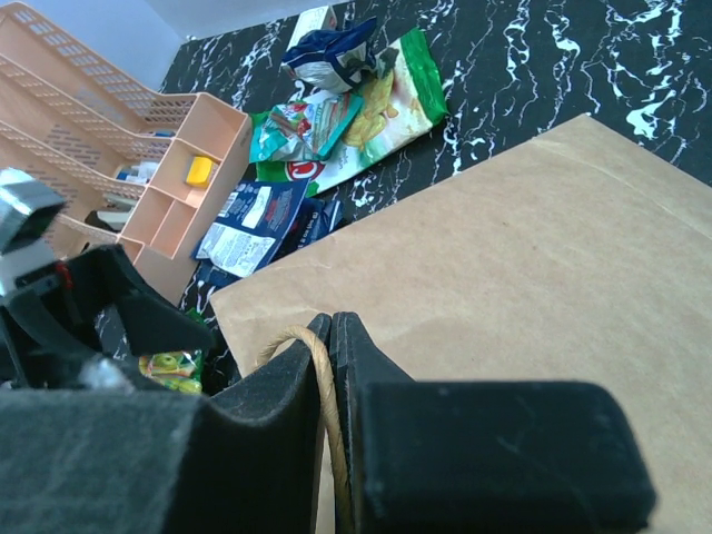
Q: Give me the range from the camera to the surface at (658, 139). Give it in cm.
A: That's 40.9 cm.
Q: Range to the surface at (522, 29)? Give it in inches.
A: Approximately 21.1 in.
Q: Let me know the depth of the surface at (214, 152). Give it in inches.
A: That's 26.3 in.
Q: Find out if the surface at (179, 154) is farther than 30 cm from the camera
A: yes
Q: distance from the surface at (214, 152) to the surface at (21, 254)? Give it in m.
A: Around 0.411 m.
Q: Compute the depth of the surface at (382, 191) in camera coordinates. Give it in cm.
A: Depth: 53.2 cm.
